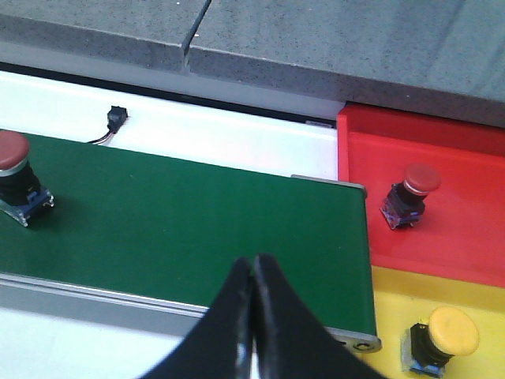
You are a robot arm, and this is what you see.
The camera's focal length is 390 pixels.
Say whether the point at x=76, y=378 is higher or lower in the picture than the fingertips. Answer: lower
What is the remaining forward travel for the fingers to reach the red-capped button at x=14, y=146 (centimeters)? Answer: around 17.4 cm
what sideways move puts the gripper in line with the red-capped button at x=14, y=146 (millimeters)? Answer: 170 mm left
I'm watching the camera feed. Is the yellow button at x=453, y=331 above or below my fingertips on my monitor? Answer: below
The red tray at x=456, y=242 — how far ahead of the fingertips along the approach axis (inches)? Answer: around 11.0 in
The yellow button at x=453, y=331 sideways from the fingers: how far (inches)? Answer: 5.9 in right
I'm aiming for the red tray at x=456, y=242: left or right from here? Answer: right
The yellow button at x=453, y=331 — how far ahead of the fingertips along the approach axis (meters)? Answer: around 0.132 m
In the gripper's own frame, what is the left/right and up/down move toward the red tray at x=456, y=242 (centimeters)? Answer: 22.7 cm right; 14.5 cm down
